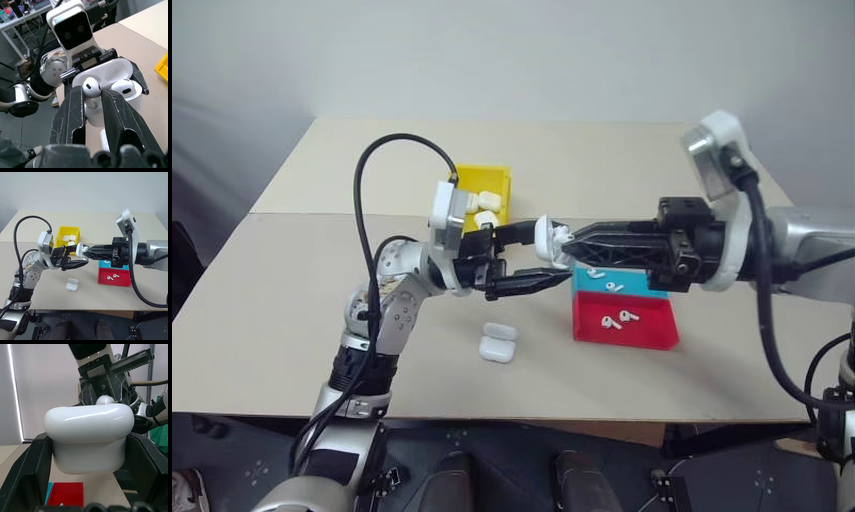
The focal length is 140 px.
nearest to cam (the spot at x=147, y=360|the glossy case @ x=89, y=436): the glossy case @ x=89, y=436
the spot at x=159, y=460 camera depth: 6.5 cm
the spot at x=120, y=502 depth (from camera): 30.6 cm
Euclidean distance the spot at x=159, y=460 to the glossy case @ x=89, y=436: 3.6 cm
